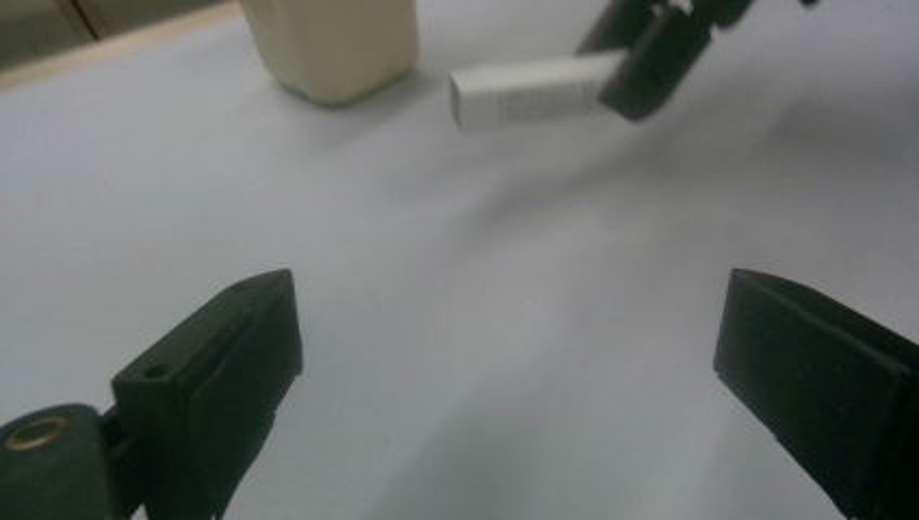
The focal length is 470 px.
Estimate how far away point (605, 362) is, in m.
0.164
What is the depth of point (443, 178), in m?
0.237
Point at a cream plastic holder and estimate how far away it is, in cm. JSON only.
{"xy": [337, 46], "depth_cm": 24.9}
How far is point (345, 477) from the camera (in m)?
0.141
